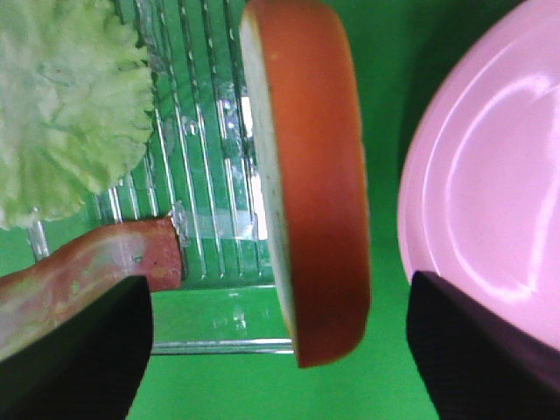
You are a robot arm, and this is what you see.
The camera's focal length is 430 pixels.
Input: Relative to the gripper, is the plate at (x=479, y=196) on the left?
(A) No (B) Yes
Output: (A) No
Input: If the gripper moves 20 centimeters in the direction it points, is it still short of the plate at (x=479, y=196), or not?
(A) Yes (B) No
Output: (B) No
